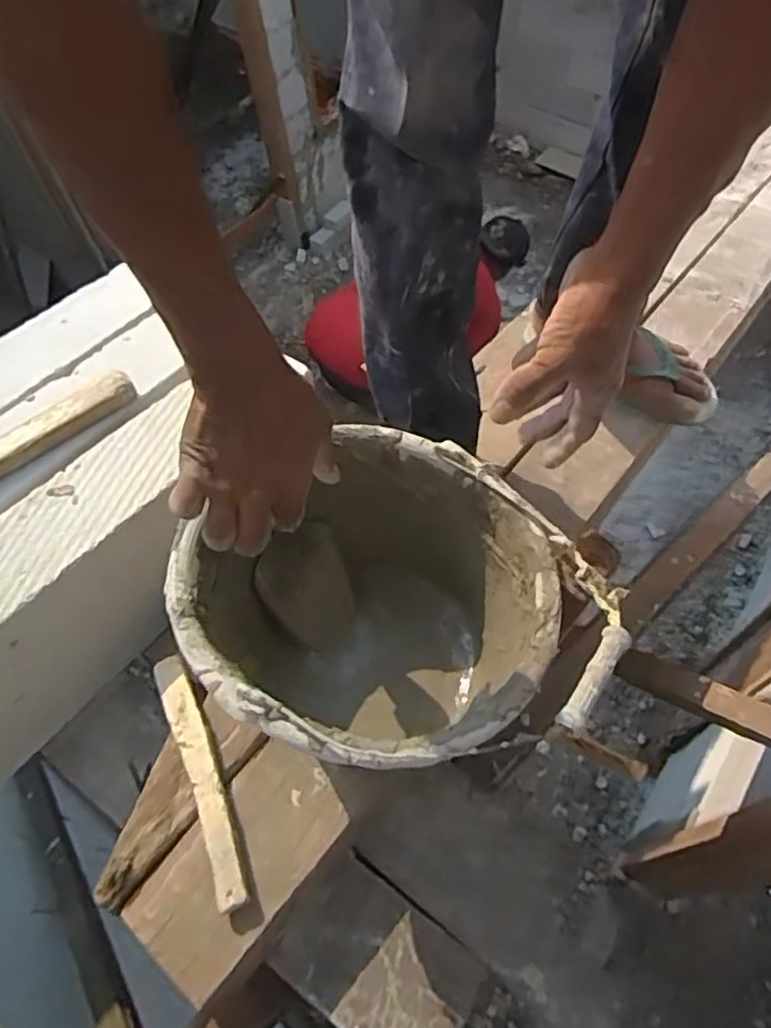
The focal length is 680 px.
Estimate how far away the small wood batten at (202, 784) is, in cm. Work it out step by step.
Edges: (169, 656), (239, 907)
Physical size ~ 23.4 cm
Apparent size = sqrt((239 - 169)**2 + (907 - 656)**2) = 261 px
Depth = focal length * physical size / apparent size = 680 * 23.4 / 261 = 61.0 cm
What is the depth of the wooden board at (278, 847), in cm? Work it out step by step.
Edges: (314, 761), (182, 995)
Physical size ~ 23.6 cm
Apparent size = sqrt((314 - 182)**2 + (995 - 761)**2) = 269 px
Depth = focal length * physical size / apparent size = 680 * 23.6 / 269 = 59.7 cm
